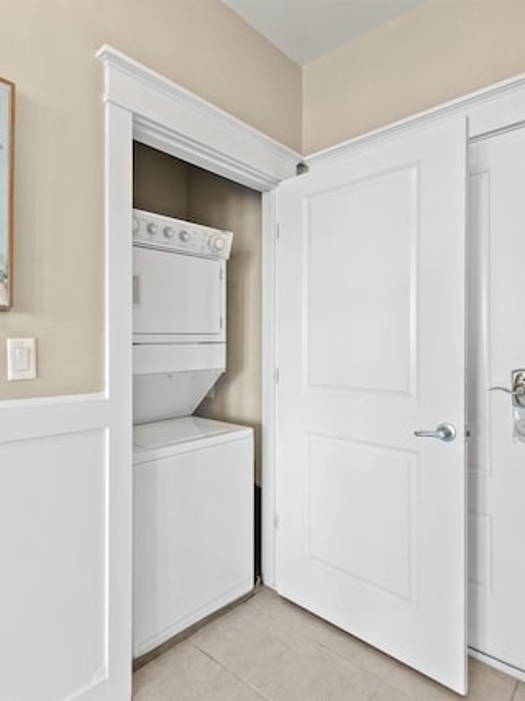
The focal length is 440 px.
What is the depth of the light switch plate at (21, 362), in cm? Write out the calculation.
Edge pixels: (21, 337), (21, 380)
Real span ≈ 12.8 cm
Span in the image = 380 − 337 = 43 px
Distance = focal length × real span ÷ span in the image = 440 × 12.8 ÷ 43 = 131.0 cm
